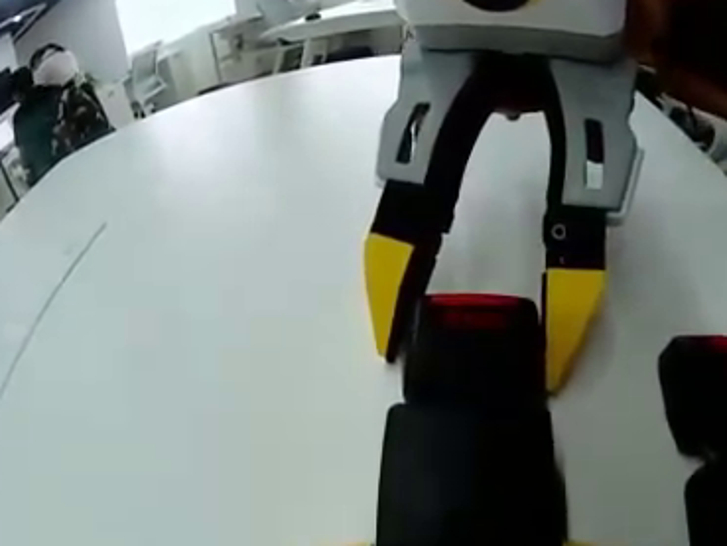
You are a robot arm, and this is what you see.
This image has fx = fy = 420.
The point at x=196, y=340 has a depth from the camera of 0.207 m.
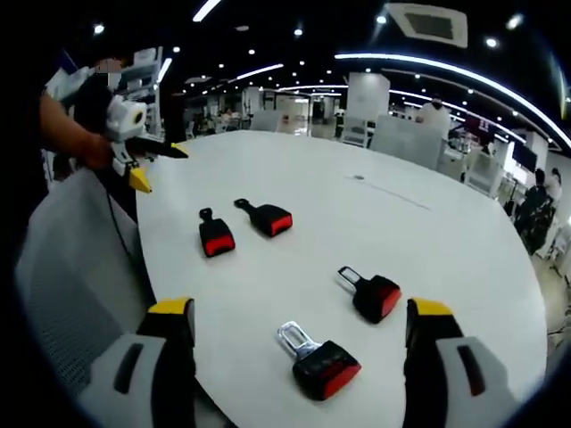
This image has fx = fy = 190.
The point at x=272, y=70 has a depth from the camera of 5.044 m.
